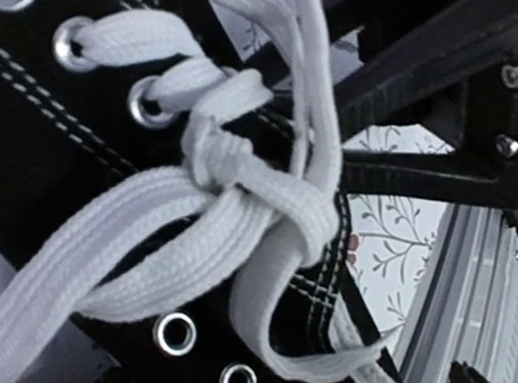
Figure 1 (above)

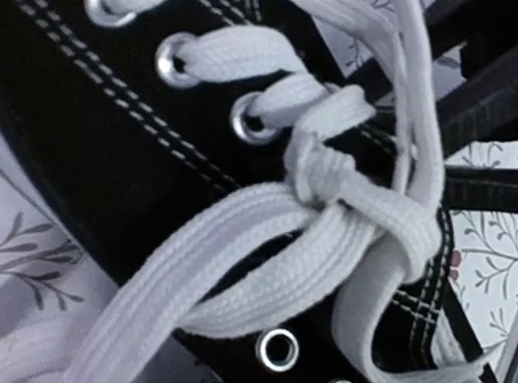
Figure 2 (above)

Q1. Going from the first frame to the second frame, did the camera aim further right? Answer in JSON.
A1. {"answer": "no"}

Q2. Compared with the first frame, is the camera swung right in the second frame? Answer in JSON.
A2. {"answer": "no"}

